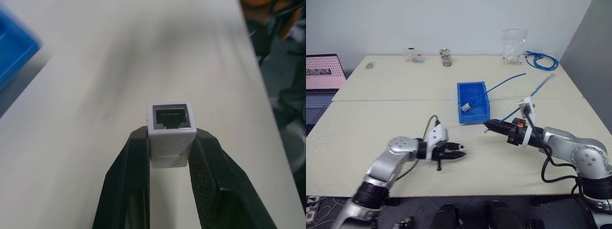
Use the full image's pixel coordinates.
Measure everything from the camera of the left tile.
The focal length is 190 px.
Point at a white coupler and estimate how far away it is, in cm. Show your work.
Position in the image: (172, 138)
Opposite edges: (149, 136), (195, 133)
Apparent span = √((195 - 149)² + (136 - 133)²) = 46 px
Actual span ≈ 2.0 cm
Depth = focal length × actual span / apparent span = 190 × 2.0 / 46 = 8.3 cm
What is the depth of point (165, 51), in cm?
22.6
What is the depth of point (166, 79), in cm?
19.9
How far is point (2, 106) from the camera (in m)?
0.16
